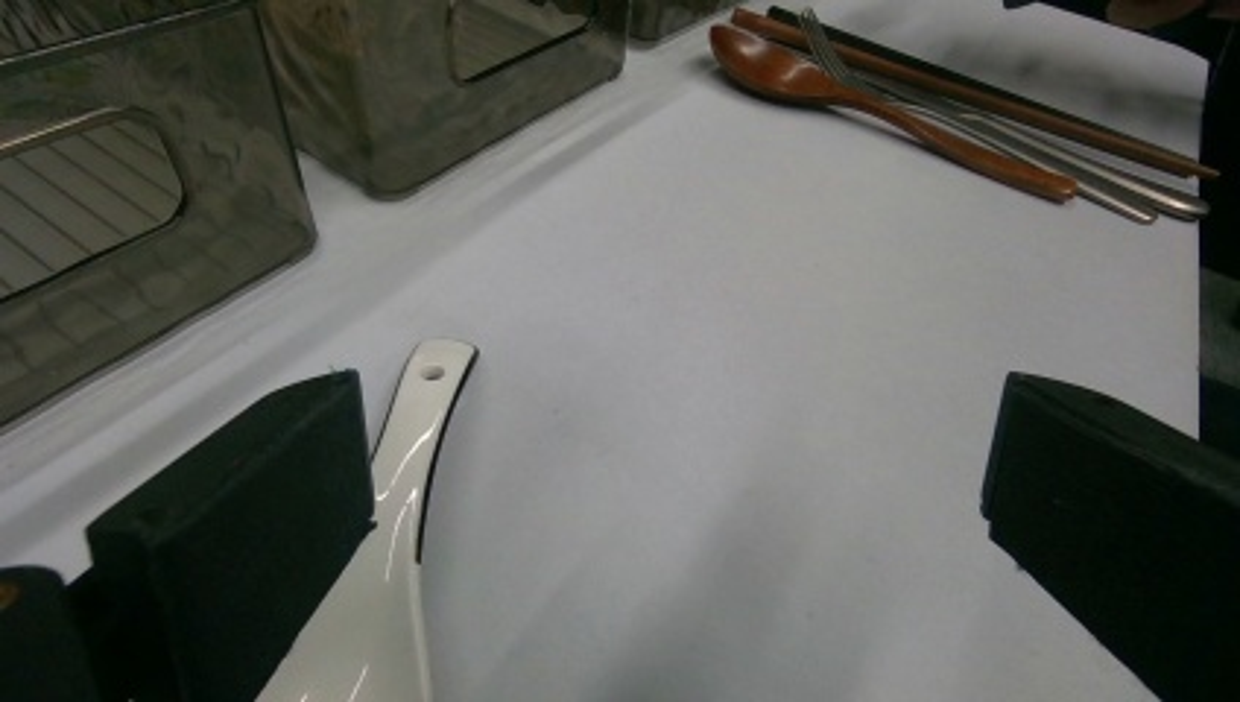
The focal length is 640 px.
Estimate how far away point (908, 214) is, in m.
0.262
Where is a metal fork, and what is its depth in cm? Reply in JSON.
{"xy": [1101, 188], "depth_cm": 28.8}
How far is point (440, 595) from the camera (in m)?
0.142
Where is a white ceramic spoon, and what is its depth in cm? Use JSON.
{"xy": [355, 662], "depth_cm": 11.9}
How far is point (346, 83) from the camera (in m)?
0.193
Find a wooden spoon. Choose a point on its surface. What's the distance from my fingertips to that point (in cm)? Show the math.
Where the fingertips would meet: at (674, 393), depth ≈ 11.4 cm
Wooden spoon: at (773, 71), depth ≈ 30.0 cm
Forward = object depth − fingertip depth = 30.0 − 11.4 = 18.6 cm
Right of the fingertips ≈ 6.3 cm
Down from the fingertips ≈ -14.0 cm
Straight-line distance = √(forward² + right² + down²) = √(18.6² + 6.3² + (-14.0)²) = 24.1 cm
